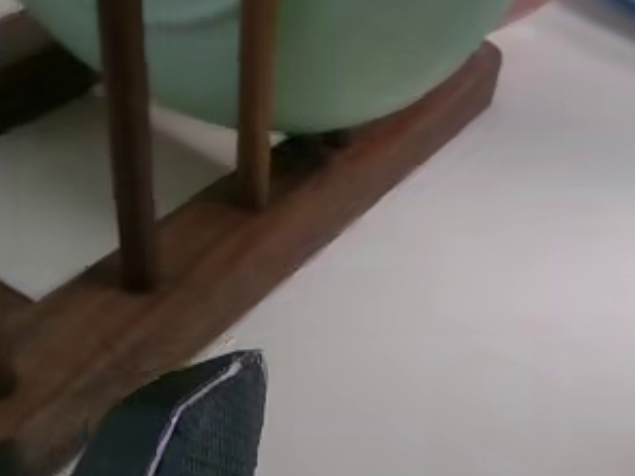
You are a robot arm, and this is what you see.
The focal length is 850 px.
I want to know how far the spot at pixel [136, 395] is from the camera. A rough figure will do. About 9 centimeters from the camera.
please estimate depth for the spot at pixel [618, 363]
A rough figure will do. About 21 centimeters from the camera.
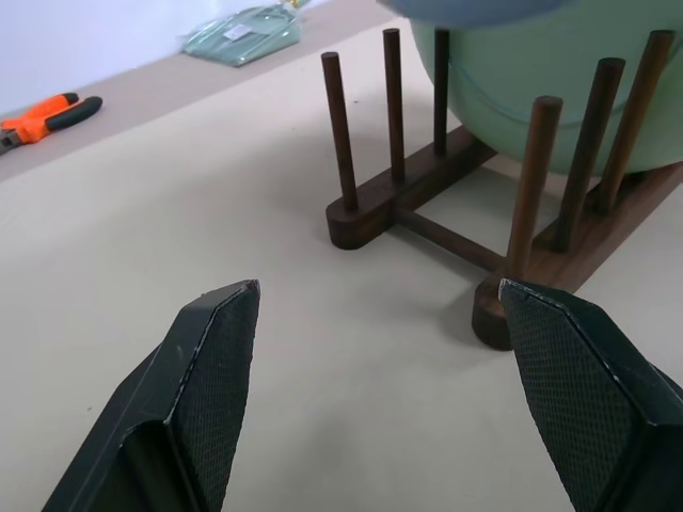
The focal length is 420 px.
I want to know how far the spot at pixel [378, 442] is from the camera. A rough figure will do. About 14 centimeters from the camera.
please estimate depth for the spot at pixel [449, 203]
A rough figure will do. About 26 centimeters from the camera.
